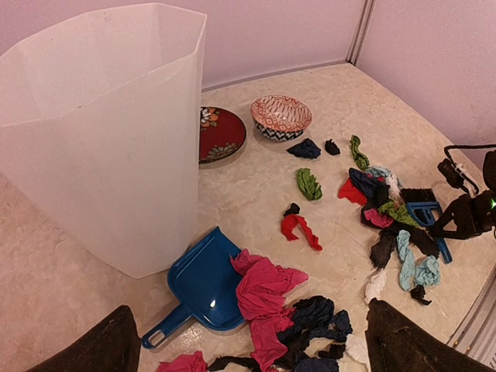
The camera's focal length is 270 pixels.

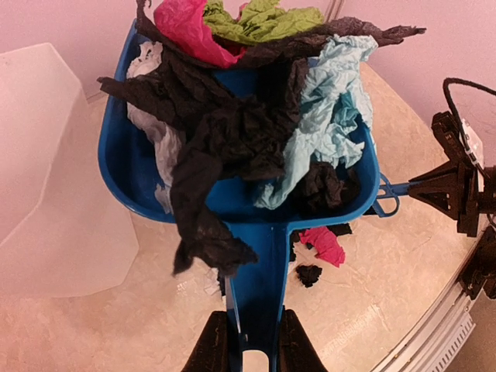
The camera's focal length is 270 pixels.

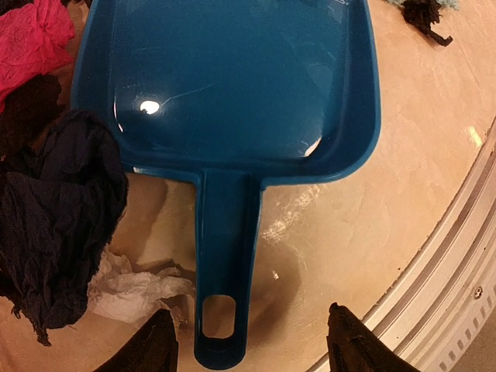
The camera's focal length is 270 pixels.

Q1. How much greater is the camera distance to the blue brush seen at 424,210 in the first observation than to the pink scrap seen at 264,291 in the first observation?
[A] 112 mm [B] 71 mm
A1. A

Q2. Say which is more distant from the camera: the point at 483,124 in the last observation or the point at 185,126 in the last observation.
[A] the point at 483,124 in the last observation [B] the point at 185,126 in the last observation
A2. A

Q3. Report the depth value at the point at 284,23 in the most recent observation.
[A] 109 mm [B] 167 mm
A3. A

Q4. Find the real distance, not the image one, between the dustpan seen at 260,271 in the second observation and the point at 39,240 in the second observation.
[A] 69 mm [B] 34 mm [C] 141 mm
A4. C

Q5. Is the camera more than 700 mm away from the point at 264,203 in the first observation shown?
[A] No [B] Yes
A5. A

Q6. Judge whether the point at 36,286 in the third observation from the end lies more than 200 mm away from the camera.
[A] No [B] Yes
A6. B

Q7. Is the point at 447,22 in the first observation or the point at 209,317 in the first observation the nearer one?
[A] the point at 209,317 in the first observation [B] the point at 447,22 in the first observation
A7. A

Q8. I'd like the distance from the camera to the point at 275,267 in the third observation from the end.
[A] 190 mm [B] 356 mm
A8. B

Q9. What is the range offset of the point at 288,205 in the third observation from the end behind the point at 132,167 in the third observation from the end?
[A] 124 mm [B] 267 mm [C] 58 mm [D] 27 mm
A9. B

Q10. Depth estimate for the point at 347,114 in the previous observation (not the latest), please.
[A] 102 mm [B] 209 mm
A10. A

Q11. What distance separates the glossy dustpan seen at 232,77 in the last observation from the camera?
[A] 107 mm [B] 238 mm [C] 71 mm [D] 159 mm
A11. A

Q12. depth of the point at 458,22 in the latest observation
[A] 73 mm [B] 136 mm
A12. B

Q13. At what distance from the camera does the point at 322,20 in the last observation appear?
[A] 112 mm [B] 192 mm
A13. A

